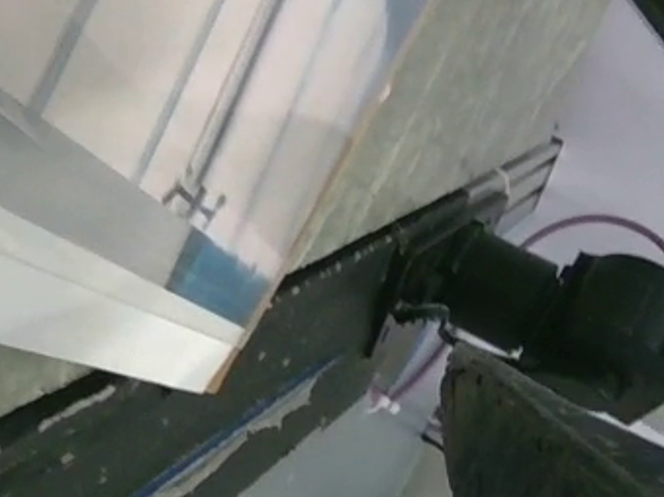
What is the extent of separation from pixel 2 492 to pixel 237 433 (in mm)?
145

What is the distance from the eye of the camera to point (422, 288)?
1.620ft

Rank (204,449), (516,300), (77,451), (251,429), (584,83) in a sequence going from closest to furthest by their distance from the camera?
(77,451), (204,449), (251,429), (516,300), (584,83)

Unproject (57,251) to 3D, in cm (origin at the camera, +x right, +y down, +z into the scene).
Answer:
(-6.2, 0.1, 18.4)

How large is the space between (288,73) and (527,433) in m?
0.160

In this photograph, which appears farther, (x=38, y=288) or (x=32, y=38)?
(x=38, y=288)

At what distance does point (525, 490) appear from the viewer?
10.8 cm

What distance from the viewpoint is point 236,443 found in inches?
13.86

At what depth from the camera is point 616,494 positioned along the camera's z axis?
0.086 metres

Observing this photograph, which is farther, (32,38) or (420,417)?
(420,417)

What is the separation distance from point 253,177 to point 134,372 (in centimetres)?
6.8

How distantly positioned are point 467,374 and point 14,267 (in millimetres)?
98

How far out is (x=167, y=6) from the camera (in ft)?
0.590

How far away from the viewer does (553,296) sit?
50.5 cm

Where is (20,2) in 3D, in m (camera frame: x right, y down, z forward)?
(-0.054, -0.043, 0.142)

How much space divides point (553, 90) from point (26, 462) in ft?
1.710

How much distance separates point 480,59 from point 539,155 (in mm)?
285

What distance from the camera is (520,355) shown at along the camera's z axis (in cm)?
50.1

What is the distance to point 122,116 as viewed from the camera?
0.599 ft

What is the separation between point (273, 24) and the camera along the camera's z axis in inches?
8.85

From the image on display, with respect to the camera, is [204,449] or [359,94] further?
[204,449]

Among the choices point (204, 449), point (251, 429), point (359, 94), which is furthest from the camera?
point (251, 429)

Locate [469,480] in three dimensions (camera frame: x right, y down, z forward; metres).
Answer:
(0.020, 0.035, 0.131)
